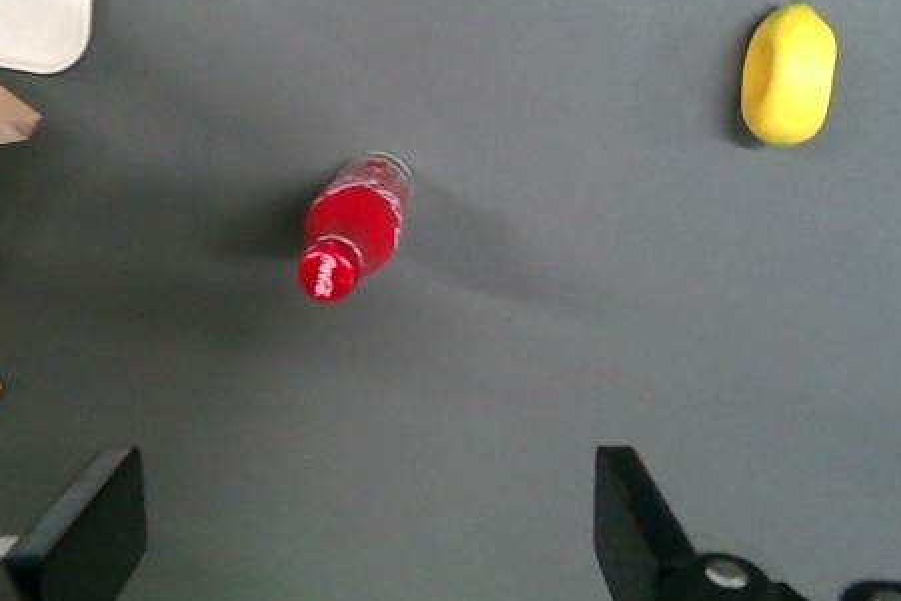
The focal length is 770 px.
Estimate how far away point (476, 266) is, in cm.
54.8
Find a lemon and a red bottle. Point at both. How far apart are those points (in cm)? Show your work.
Lemon: pixel (788, 76), depth ~ 46.1 cm
Red bottle: pixel (356, 212), depth ~ 40.5 cm
Offset across the image ~ 26.8 cm
Depth offset = 46.1 - 40.5 = 5.6 cm
Straight-line distance = sqrt(offset across the image**2 + depth offset**2) = sqrt(26.8**2 + 5.6**2) = 27.4 cm
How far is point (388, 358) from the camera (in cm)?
56.9
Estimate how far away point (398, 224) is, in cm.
43.8
